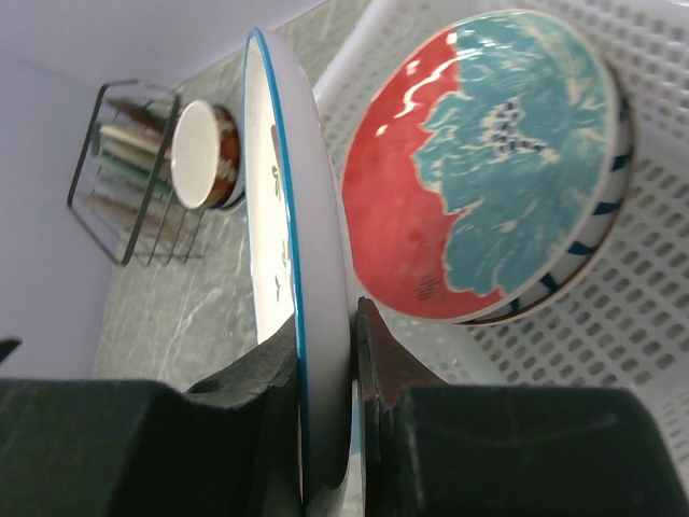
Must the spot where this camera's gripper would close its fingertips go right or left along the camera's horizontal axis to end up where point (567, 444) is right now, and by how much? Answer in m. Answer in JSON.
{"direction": "right", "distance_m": 0.021}

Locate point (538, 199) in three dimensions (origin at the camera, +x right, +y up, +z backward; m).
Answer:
(0.107, 0.032, -0.242)

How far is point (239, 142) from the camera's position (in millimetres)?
448

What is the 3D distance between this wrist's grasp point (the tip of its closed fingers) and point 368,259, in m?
0.183

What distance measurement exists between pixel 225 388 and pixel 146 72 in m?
0.922

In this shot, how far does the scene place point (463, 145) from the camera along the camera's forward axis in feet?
0.971

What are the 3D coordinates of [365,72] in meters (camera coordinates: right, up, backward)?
(0.011, 0.150, -0.346)

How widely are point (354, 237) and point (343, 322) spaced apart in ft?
0.820

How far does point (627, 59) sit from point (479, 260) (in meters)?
0.139

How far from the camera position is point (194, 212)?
2.278 feet

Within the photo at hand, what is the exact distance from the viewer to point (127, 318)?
813 millimetres

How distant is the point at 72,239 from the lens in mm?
893

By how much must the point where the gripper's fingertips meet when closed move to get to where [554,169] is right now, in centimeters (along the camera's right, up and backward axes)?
(12.0, 6.7, -8.9)

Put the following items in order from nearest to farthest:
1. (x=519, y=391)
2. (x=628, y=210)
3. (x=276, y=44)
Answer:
(x=519, y=391) → (x=276, y=44) → (x=628, y=210)

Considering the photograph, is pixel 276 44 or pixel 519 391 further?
pixel 276 44

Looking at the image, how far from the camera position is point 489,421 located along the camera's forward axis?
32 millimetres

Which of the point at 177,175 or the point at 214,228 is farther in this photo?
the point at 214,228

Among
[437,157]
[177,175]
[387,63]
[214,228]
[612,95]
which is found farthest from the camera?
[214,228]

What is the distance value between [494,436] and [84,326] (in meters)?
1.064

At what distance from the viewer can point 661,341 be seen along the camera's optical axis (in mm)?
247

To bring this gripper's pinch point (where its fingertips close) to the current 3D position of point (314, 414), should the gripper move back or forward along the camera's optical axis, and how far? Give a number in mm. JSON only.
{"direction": "back", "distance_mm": 59}

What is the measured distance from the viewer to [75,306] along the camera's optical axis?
2.937ft

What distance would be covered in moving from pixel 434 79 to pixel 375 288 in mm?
165

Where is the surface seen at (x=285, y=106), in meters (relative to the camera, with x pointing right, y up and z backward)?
(-0.017, 0.037, -0.105)

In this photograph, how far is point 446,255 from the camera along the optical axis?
0.945 feet

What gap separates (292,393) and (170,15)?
728 millimetres

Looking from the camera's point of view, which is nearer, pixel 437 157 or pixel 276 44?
pixel 276 44
